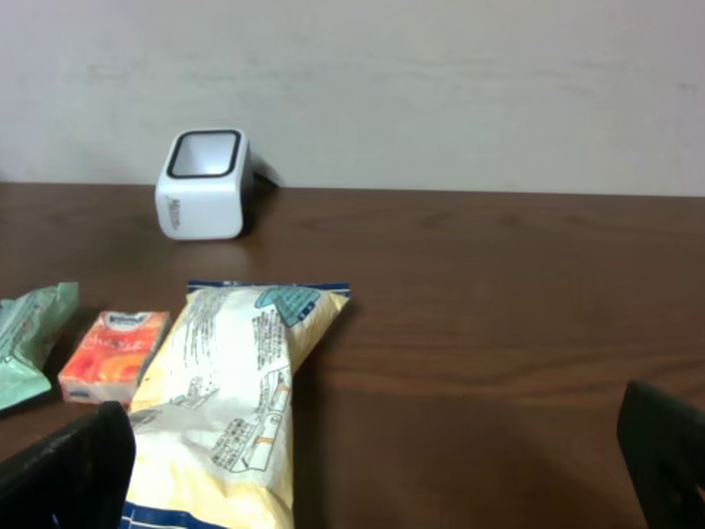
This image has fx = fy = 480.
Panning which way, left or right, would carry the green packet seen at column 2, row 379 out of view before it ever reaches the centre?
right
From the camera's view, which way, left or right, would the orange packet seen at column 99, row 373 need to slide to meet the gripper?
right
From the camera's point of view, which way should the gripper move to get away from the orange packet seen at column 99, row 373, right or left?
right
